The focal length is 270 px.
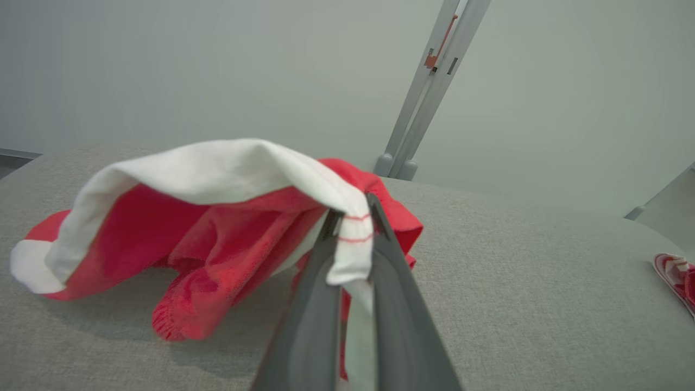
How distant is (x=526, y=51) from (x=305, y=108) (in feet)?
1.58

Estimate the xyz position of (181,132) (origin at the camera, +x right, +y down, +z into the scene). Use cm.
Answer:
(-39.0, -13.1, 61.9)

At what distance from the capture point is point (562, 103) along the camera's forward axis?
610 mm

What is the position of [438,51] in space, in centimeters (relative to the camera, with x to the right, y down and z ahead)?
(18.8, -28.0, 53.9)

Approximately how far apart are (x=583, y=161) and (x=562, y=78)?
0.29 meters

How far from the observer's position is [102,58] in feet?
1.65

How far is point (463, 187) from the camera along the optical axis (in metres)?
0.77

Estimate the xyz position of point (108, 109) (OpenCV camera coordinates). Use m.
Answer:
(-0.532, -0.175, 0.571)

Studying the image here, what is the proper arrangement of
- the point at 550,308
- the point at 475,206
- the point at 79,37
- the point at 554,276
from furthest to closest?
the point at 79,37
the point at 475,206
the point at 554,276
the point at 550,308

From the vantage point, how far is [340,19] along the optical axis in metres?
0.49

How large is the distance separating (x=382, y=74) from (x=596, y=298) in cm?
50.4

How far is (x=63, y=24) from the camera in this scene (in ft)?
1.51

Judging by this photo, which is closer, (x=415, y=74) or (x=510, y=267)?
(x=510, y=267)

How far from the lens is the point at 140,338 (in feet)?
0.55

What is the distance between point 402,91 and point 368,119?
9.7cm

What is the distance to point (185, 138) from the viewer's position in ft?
2.06

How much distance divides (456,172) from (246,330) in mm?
678

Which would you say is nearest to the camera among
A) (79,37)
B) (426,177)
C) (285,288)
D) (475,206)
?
(285,288)

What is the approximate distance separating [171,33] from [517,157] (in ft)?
2.77

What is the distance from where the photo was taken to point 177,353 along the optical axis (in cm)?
16.5

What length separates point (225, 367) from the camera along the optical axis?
166mm

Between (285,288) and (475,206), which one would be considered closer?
(285,288)

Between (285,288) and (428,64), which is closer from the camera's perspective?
(285,288)
